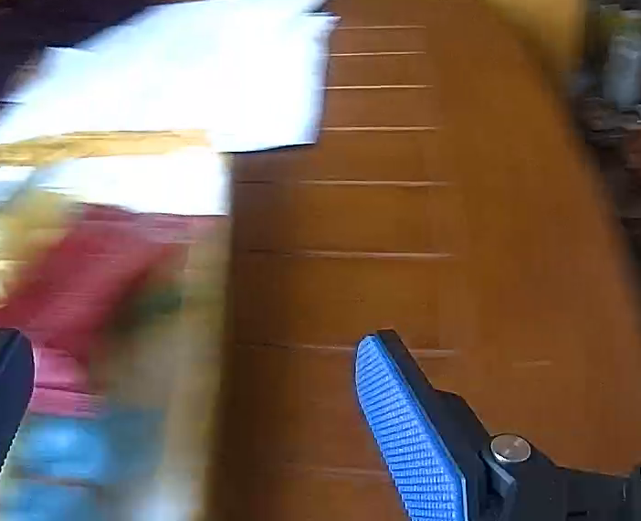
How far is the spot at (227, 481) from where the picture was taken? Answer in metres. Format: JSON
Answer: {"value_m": 0.219}
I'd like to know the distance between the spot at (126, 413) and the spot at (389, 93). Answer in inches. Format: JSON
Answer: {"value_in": 12.2}
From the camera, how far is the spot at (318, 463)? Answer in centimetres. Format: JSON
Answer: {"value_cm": 22.4}
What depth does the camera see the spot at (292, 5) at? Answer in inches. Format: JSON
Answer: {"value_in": 22.4}
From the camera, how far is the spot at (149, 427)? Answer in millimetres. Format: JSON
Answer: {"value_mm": 225}
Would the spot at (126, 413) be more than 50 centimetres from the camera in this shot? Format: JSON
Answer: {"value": false}
